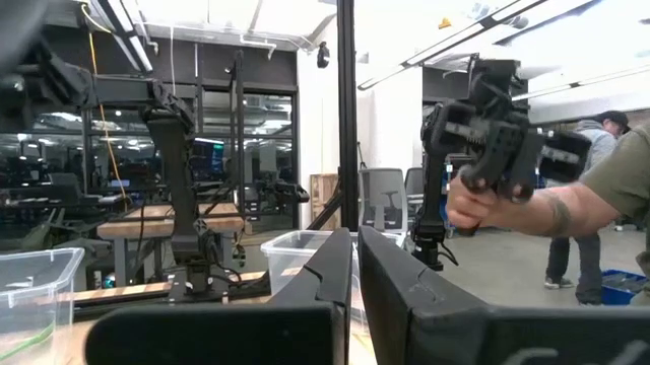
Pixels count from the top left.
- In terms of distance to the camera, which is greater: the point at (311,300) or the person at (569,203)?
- The person at (569,203).
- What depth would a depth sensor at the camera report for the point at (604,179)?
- 0.56 m.
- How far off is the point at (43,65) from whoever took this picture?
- 0.43 m.
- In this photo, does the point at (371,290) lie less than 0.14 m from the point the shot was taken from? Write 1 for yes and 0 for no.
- 1
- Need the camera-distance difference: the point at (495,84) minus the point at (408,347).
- 0.33 m.
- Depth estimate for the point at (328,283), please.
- 0.07 m.
